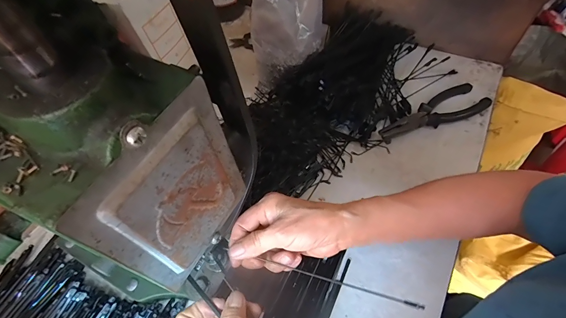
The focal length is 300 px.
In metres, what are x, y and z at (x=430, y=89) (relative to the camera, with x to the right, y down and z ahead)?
(0.232, -0.109, 0.470)

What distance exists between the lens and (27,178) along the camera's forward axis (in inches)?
4.81

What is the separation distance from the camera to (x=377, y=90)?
1.573 feet

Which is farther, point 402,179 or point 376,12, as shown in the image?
point 376,12

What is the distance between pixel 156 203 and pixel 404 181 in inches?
13.48

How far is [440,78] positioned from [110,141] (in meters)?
0.505

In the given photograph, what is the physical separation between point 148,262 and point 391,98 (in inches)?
16.56

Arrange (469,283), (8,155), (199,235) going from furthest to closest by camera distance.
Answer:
(469,283)
(199,235)
(8,155)

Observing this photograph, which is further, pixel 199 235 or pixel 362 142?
pixel 362 142

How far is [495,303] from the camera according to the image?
0.815ft

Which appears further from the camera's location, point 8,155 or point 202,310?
point 202,310

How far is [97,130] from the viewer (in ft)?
0.401

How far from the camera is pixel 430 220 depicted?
0.291 metres

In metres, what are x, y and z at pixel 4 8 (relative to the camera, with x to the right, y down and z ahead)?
(-0.089, -0.048, 0.099)

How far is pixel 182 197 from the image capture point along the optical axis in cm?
16.5

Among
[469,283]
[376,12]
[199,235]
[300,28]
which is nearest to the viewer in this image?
[199,235]

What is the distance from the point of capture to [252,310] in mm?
265

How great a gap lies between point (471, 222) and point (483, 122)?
8.49 inches

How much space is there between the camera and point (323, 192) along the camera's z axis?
1.323ft

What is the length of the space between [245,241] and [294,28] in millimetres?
314

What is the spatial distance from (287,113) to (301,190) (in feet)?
0.391

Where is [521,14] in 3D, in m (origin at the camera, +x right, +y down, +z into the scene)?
(0.354, -0.214, 0.444)

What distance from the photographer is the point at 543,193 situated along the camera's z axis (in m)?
0.274
